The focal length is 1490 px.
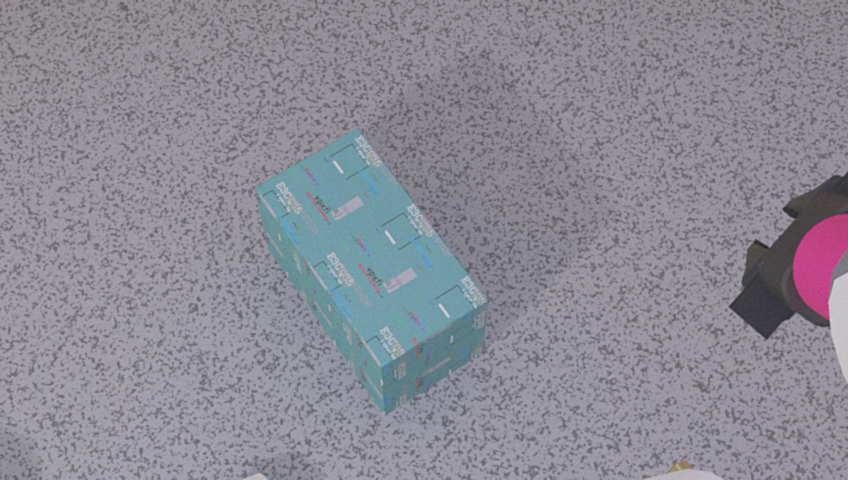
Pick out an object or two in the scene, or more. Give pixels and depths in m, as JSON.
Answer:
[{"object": "box", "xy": [372, 270], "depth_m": 0.797}]

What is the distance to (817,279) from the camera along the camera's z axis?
0.602 meters

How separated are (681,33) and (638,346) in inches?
8.60

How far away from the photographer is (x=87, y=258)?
888 mm

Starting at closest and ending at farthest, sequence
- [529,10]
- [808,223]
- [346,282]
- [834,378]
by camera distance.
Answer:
[808,223] → [346,282] → [834,378] → [529,10]

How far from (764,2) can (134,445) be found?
48.6 centimetres

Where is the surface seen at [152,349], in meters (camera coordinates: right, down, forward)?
(-0.157, 0.063, 0.864)

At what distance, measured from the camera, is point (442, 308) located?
78.8cm

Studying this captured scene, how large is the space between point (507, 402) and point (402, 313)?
0.335 feet

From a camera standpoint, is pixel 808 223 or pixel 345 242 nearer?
pixel 808 223

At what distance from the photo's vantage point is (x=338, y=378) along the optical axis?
33.71 inches

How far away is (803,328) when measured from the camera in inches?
34.24

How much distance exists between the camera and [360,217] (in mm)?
811

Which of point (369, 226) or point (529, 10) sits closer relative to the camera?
point (369, 226)

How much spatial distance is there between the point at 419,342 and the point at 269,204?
11.5 centimetres

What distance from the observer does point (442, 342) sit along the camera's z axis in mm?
802

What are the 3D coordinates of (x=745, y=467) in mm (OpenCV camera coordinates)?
(180, 127, 834)

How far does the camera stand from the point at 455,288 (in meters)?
0.793
